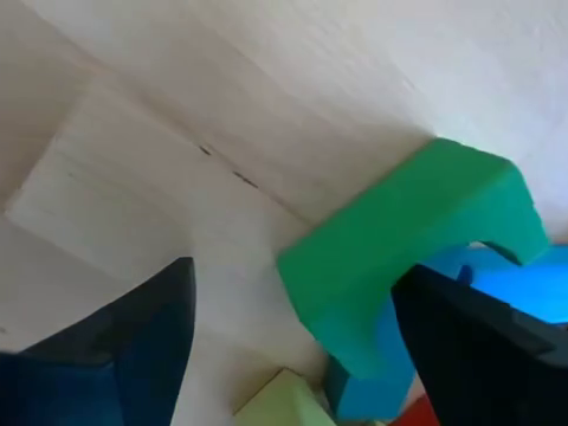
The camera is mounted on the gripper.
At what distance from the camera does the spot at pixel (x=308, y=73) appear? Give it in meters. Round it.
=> around 0.10 meters
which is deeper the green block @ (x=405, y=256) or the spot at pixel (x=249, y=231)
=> the spot at pixel (x=249, y=231)
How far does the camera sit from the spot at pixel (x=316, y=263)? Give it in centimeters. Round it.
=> around 11 centimeters
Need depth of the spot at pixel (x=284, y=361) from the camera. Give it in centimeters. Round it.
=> around 14 centimeters
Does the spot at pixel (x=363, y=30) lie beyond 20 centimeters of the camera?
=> nope
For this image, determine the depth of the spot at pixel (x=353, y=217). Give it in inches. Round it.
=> around 4 inches
